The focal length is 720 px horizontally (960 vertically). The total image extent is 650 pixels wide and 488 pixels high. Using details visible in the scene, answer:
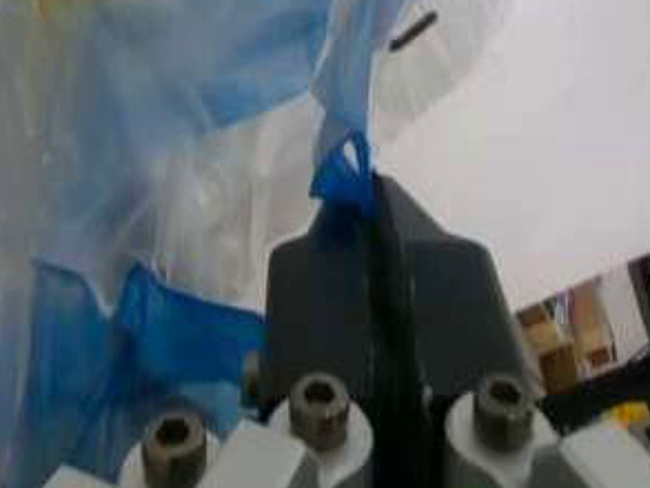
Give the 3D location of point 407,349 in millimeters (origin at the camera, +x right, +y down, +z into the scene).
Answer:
(12, 11, 102)

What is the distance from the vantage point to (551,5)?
418 mm

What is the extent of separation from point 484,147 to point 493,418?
16.97 inches

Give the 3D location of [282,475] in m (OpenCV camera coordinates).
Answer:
(-0.004, 0.018, 0.075)

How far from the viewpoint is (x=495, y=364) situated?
0.322ft

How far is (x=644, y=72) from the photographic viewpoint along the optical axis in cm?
47.6

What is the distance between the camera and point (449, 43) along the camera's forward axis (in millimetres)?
362

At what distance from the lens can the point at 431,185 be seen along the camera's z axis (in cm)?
52.2

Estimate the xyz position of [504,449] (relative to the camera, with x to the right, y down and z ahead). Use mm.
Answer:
(22, 18, 87)

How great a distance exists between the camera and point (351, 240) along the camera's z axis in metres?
0.122

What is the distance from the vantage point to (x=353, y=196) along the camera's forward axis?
0.421ft

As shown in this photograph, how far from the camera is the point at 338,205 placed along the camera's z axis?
0.129 metres

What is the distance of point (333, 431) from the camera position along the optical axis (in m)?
0.088
